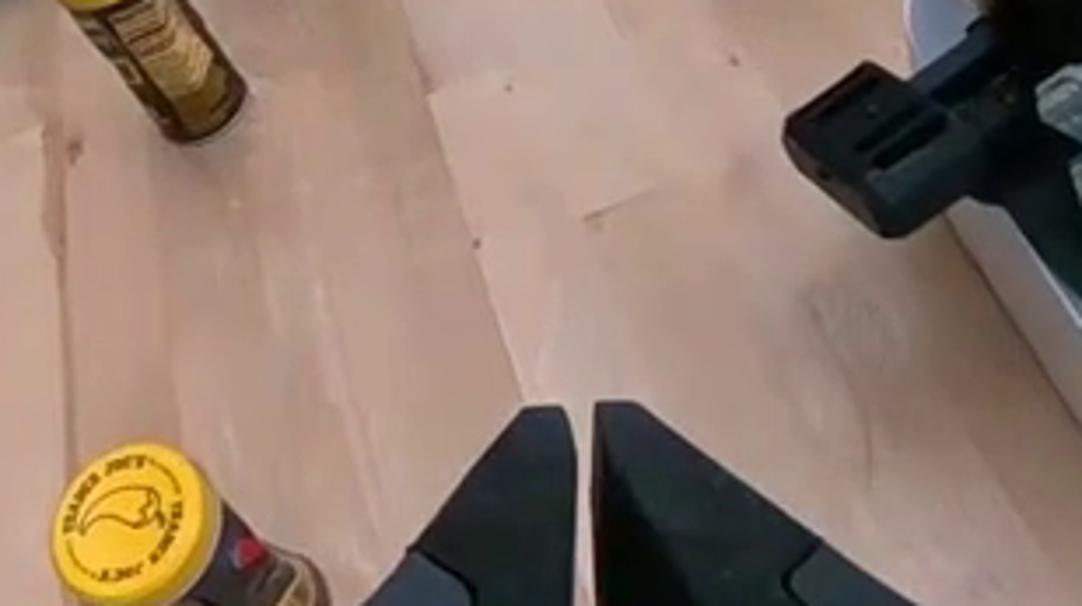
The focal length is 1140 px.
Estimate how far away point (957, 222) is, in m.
0.408
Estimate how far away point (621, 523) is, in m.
0.086
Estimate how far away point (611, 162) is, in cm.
48.3
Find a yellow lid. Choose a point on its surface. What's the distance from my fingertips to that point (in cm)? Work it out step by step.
Where the fingertips would meet: at (576, 447), depth: about 10.9 cm
Yellow lid: at (138, 513), depth: about 32.8 cm
Ahead = object depth - fingertip depth = 32.8 - 10.9 = 21.9 cm
Right of the fingertips: about -10.6 cm
Down from the fingertips: about 5.7 cm
Straight-line distance = sqrt(ahead^2 + right^2 + down^2) = sqrt(21.9^2 + (-10.6)^2 + 5.7^2) = 25.0 cm
